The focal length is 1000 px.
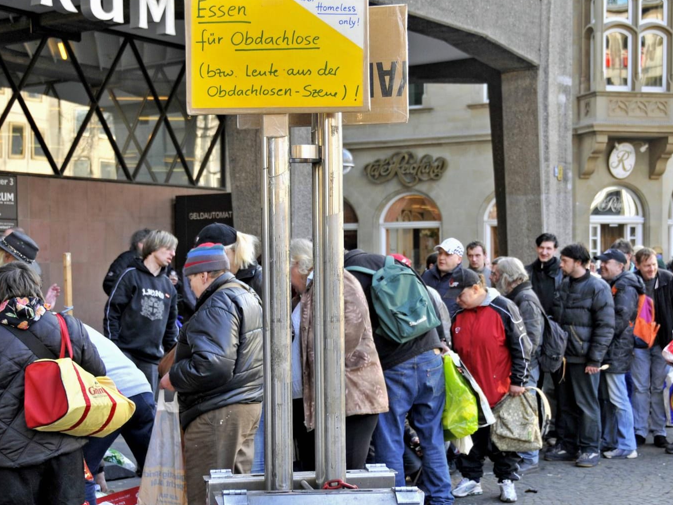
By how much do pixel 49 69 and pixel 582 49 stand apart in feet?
63.0

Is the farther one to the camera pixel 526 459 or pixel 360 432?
pixel 526 459

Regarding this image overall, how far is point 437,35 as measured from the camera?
1153 centimetres

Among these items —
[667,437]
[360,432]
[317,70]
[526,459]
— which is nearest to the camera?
[317,70]

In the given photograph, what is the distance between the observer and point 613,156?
2800cm

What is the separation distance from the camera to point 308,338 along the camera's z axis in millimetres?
5341

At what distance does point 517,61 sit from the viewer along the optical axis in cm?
1289

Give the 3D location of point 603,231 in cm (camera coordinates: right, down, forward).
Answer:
(785, -62, 2928)

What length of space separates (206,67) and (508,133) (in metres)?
10.5

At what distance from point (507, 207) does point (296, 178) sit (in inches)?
194

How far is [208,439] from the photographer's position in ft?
17.3

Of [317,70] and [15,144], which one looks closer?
[317,70]

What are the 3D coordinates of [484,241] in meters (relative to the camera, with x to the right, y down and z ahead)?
(4.28, -0.30, 28.78)

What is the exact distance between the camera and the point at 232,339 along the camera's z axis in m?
5.09

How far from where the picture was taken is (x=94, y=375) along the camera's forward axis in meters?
4.96

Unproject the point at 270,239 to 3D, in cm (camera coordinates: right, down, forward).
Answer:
(-24, -5, 366)

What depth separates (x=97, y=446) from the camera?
607 centimetres

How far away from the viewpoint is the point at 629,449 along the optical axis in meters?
9.20

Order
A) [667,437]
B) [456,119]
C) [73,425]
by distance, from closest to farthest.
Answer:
[73,425] → [667,437] → [456,119]

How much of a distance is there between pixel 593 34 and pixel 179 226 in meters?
18.2

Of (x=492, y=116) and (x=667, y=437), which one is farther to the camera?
(x=492, y=116)

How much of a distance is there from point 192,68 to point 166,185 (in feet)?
31.7

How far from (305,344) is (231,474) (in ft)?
4.60
